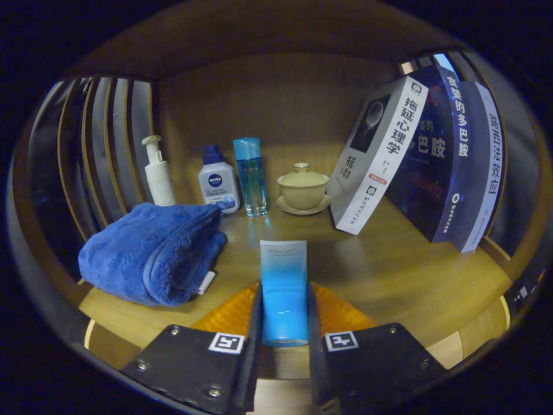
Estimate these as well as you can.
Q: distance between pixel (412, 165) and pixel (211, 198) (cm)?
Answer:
33.0 cm.
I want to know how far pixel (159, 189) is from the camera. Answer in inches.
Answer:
11.0 in.
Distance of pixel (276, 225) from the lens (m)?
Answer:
0.279 m.
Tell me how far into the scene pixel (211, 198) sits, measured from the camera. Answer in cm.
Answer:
31.5 cm.
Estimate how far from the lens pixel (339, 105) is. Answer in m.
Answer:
0.298 m.
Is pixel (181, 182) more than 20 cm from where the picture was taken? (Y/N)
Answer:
Y.
